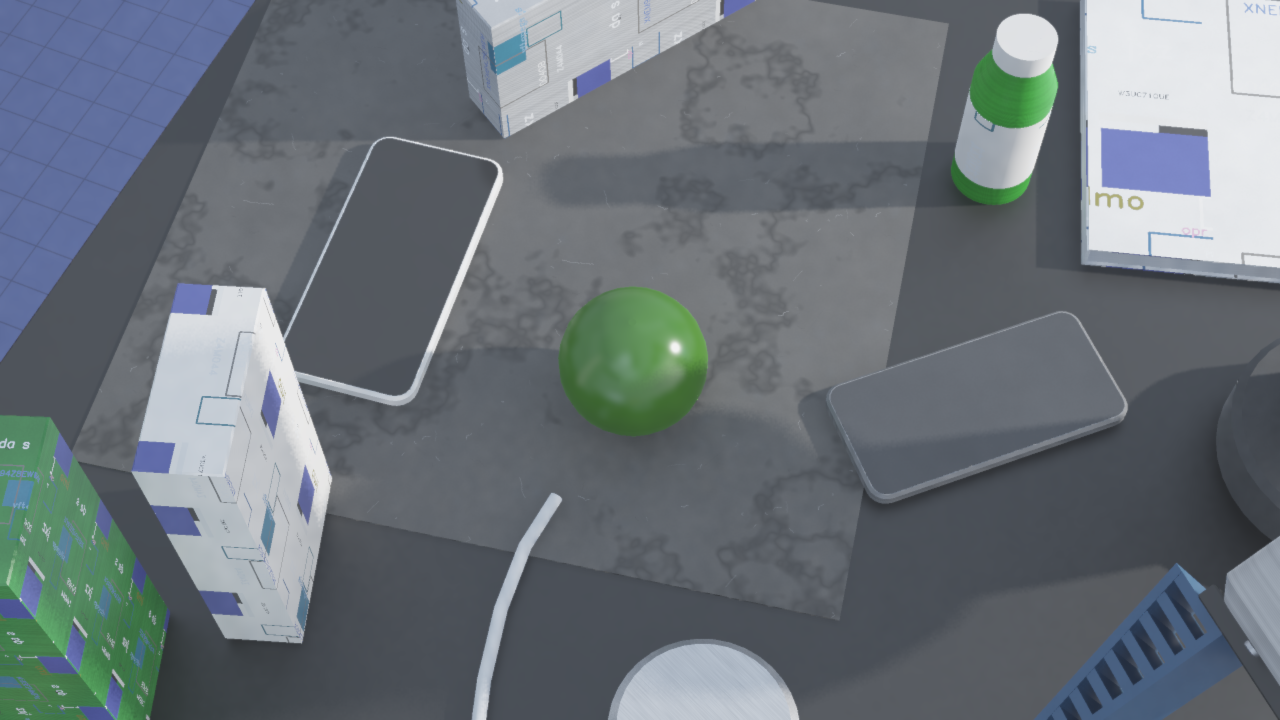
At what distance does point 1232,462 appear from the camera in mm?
854

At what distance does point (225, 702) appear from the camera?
81.8 cm

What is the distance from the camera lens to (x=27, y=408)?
898 mm

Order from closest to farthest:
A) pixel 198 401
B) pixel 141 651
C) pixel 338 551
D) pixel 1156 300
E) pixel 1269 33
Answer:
1. pixel 198 401
2. pixel 141 651
3. pixel 338 551
4. pixel 1156 300
5. pixel 1269 33

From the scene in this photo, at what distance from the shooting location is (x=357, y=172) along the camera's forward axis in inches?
38.22

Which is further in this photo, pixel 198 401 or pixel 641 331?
pixel 641 331

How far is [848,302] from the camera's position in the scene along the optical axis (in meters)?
0.925

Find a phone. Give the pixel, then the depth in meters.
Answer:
(974, 406), 0.884 meters

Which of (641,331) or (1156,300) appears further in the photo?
(1156,300)

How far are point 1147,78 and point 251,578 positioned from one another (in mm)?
560

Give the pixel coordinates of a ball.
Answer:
(633, 361)

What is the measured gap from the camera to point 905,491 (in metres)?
0.861

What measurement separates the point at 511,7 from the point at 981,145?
25.4 cm

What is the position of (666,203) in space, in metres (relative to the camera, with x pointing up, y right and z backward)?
(0.085, 0.014, -0.959)

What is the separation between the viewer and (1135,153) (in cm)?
95.7

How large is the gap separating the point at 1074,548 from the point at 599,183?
31.9cm

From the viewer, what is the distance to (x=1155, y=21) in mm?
1004

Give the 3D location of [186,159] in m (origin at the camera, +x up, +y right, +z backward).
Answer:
(0.111, -0.251, -0.978)

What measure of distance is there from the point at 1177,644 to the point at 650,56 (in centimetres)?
58.3
